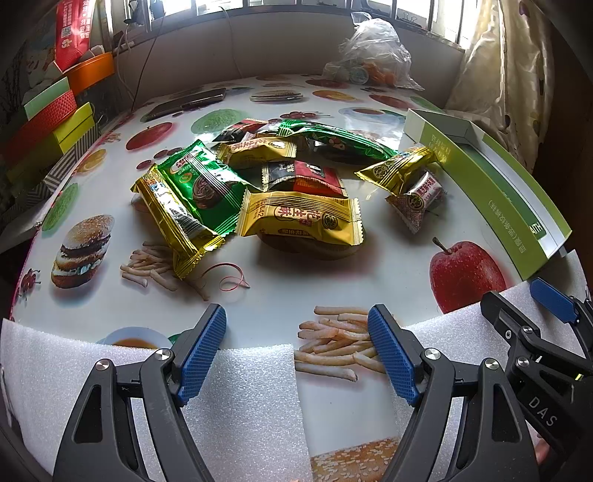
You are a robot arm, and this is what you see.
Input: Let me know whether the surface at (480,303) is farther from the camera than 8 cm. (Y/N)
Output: Y.
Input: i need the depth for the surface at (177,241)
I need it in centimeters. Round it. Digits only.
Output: 13
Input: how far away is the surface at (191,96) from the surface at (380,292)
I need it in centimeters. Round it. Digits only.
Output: 49
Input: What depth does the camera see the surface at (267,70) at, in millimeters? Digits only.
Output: 466
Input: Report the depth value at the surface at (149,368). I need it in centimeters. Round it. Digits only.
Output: 6
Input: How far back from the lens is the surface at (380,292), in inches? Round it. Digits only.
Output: 5
